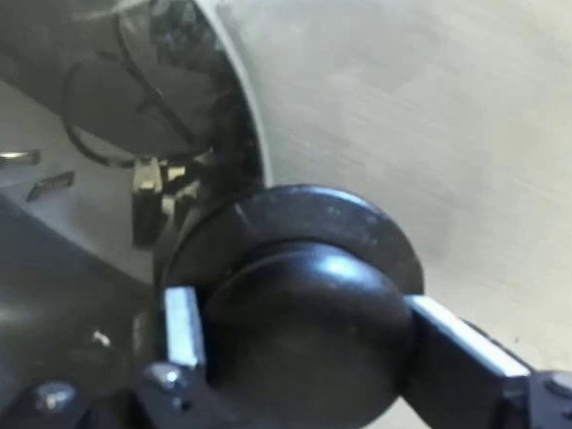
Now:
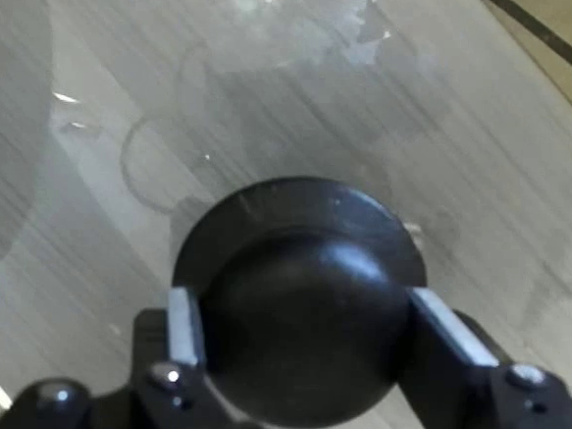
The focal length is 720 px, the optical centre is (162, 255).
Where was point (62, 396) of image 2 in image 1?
on the gripper
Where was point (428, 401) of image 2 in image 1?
on the gripper
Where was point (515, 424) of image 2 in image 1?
on the gripper
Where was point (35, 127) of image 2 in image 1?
[376, 36]
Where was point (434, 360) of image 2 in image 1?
on the gripper
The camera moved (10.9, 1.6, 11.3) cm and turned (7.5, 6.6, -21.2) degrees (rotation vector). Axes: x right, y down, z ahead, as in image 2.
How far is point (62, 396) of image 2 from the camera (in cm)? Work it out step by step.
Match in image 1: it moves with the camera, so can't triangulate
Depth ≈ 11.6 cm
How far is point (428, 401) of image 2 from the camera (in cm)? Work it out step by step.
Match in image 1: it moves with the camera, so can't triangulate
Depth ≈ 15.2 cm
